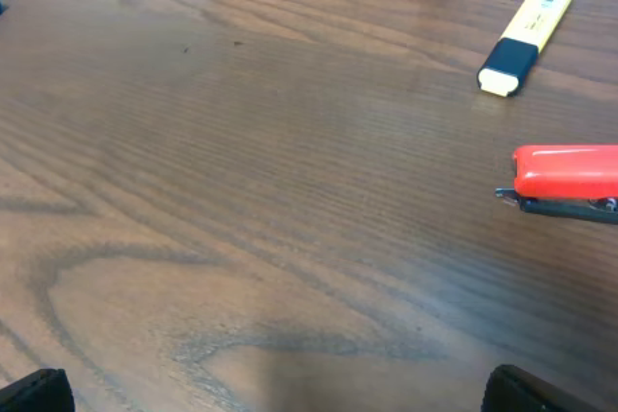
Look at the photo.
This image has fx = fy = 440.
Input: Starting at the middle of the photo, does the path to the red stapler seen at (613, 182) head away from or towards the left border?
Output: away from
Input: To move the red stapler seen at (613, 182) farther from the frame's centre, would a right or left pan of the camera help?
Output: left
